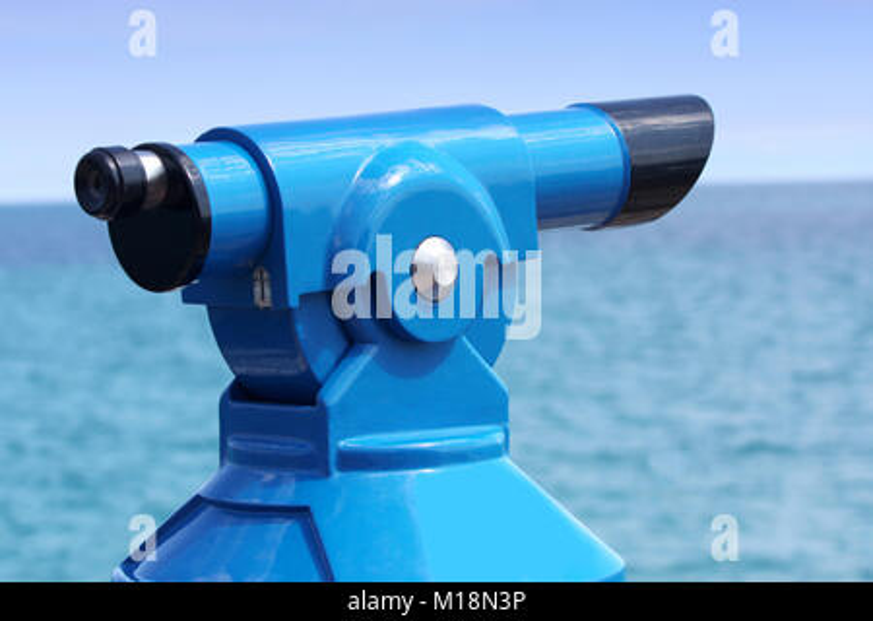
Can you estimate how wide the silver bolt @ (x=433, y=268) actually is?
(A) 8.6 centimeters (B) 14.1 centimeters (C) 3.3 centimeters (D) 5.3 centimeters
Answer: D
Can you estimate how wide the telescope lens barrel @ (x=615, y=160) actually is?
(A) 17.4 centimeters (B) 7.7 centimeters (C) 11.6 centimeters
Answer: C
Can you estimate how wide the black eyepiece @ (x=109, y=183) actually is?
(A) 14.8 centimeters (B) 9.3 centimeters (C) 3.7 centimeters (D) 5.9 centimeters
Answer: D
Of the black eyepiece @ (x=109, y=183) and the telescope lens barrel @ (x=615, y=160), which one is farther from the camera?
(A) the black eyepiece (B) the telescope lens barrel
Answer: B
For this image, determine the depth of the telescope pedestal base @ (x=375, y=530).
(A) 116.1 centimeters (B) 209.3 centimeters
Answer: B
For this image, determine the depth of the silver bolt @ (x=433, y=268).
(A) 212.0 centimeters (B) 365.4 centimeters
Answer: A
